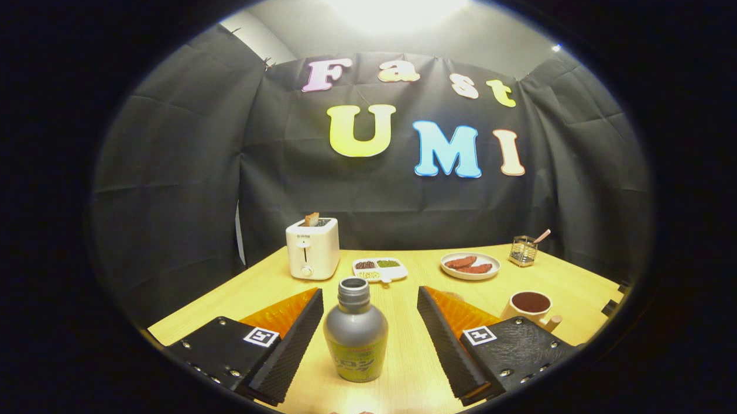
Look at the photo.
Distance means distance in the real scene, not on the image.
the point at (x=507, y=107) / the point at (x=438, y=283) distance	119.4 cm.
viewer distance to the point at (x=407, y=148)	76.2 cm.
viewer distance to the bottle	11.6 cm.
